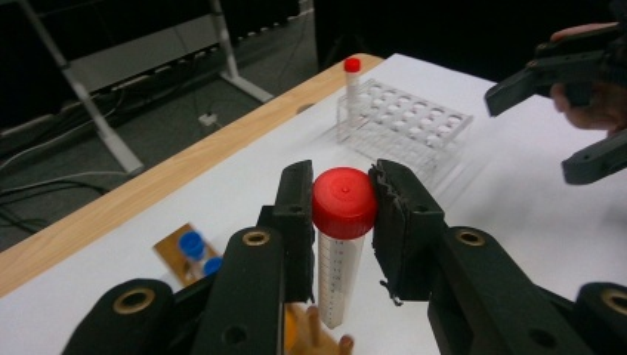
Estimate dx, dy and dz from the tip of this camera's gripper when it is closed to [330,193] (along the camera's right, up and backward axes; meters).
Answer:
(-0.005, 0.003, 0.027)

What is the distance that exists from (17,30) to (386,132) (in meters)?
2.011

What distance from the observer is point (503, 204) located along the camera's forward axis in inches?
14.96

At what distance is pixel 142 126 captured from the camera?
1685 mm

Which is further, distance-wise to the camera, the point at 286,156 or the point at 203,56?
the point at 203,56

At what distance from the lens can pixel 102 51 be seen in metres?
1.441

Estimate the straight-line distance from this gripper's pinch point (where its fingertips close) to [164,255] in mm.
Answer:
205

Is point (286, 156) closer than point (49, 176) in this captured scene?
Yes

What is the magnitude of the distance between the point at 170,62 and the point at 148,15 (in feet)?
1.565

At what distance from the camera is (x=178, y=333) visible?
0.198 ft

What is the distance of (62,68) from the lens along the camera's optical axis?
130.8cm

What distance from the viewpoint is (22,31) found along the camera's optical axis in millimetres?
1559

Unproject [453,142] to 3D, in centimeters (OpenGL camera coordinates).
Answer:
(16.8, 4.3, -38.7)

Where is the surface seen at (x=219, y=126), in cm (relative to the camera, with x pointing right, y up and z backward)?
(-47.0, 25.8, -160.5)

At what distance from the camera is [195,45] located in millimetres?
1725

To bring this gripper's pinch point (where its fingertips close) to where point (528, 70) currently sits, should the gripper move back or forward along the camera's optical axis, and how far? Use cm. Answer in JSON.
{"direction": "forward", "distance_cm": 15.3}

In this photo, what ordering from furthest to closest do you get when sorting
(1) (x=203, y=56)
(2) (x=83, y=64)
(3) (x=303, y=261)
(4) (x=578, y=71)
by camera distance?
(1) (x=203, y=56), (2) (x=83, y=64), (4) (x=578, y=71), (3) (x=303, y=261)

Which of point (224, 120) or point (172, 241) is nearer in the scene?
point (172, 241)

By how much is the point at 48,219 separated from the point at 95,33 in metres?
0.912

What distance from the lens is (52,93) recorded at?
1.750m

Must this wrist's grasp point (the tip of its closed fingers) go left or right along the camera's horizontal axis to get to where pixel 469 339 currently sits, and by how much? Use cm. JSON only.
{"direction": "right", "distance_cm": 2.1}

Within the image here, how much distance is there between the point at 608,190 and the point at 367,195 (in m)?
0.450

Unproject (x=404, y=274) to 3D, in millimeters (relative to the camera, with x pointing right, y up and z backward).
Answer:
(22, -23, -77)

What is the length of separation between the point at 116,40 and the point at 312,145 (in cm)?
163.4

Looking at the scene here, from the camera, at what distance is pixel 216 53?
7.348 feet

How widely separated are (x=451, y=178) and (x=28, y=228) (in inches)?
59.98

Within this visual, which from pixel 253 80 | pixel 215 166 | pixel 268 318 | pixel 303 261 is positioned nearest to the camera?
pixel 268 318
